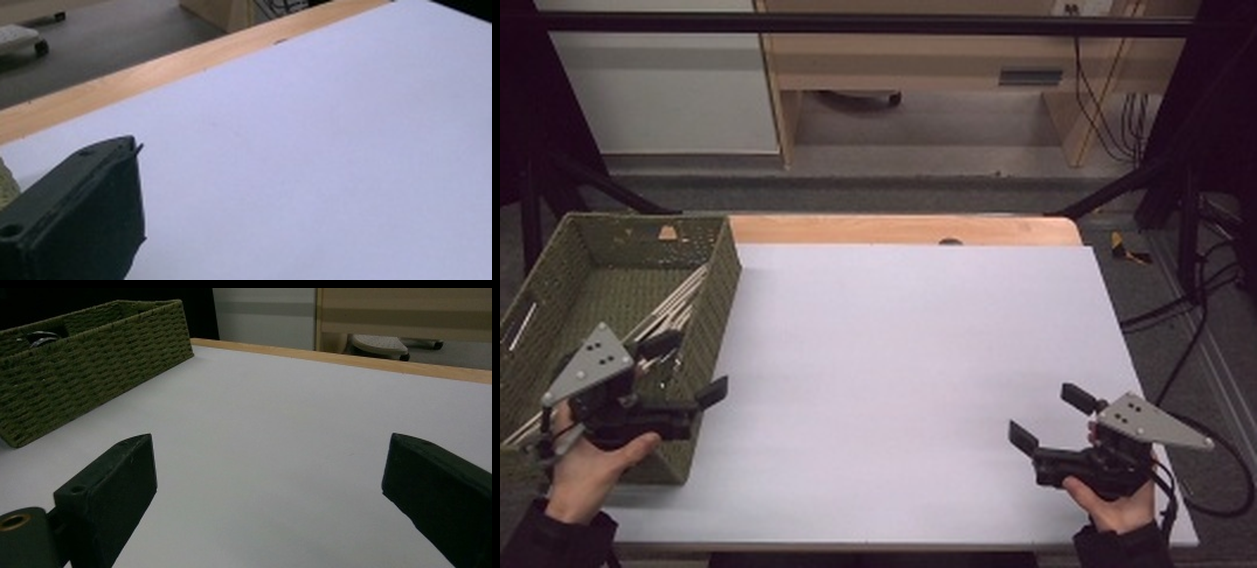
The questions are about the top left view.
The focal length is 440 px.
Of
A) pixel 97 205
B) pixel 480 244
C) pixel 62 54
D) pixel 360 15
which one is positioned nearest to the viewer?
pixel 97 205

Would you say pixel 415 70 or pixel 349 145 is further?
pixel 415 70

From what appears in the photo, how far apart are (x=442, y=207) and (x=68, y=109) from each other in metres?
0.40

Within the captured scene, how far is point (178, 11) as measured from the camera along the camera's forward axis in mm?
2130

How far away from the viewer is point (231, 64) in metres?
0.53

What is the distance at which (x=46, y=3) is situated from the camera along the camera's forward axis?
4.521 ft

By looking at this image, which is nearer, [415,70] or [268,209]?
[268,209]

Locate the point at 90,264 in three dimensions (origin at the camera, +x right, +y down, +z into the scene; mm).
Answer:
(-26, 21, 77)

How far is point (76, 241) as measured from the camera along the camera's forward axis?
0.238 feet

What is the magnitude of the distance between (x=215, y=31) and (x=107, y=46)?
0.45 meters

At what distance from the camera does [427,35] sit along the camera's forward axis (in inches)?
22.68

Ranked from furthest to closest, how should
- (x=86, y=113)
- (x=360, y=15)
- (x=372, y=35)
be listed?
(x=360, y=15), (x=372, y=35), (x=86, y=113)

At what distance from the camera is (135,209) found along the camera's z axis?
93 mm

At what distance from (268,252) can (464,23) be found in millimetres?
480

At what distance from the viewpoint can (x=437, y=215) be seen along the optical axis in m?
0.33

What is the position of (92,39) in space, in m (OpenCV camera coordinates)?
(-0.640, -0.424, 1.927)

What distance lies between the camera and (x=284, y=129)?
0.43m

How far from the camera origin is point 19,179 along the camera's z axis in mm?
392

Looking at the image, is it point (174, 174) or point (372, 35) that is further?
point (372, 35)

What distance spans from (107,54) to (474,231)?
1721mm

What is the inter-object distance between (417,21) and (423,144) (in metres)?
0.28

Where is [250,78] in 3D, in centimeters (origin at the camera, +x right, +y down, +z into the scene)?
(0.6, -7.0, 50.5)

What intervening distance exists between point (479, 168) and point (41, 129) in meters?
0.43
